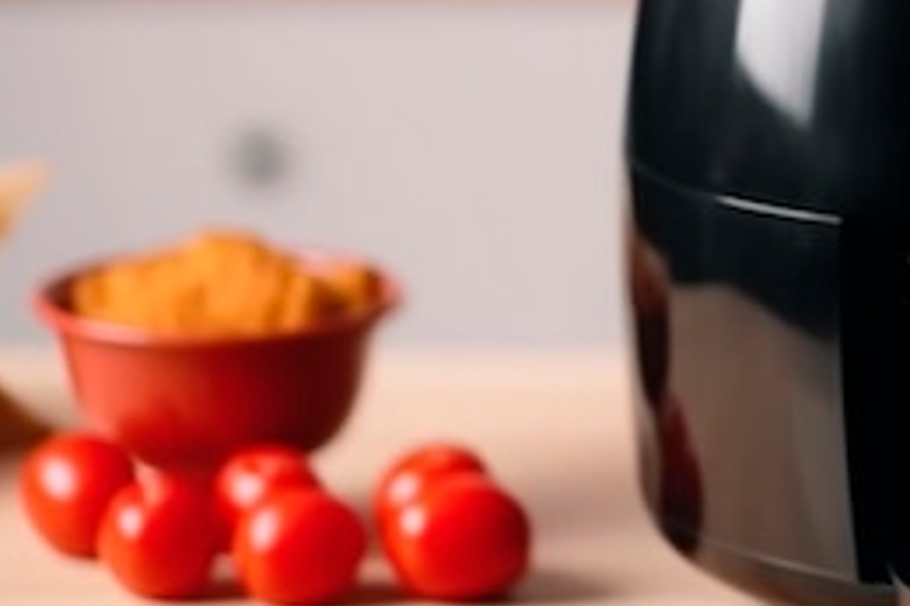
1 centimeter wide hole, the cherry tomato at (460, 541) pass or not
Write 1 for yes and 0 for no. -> 0
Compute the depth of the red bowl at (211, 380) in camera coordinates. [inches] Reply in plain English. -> The distance from the camera to the red bowl at (211, 380) is 69.8 inches.
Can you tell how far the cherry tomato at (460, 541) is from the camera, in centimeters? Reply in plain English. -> The cherry tomato at (460, 541) appears at a camera distance of 168.1 centimeters.
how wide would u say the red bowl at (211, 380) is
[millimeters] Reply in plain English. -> The breadth of the red bowl at (211, 380) is about 90 millimeters.
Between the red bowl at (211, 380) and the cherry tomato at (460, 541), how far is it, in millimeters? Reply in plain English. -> The actual distance between the cherry tomato at (460, 541) and the red bowl at (211, 380) is close to 133 millimeters.
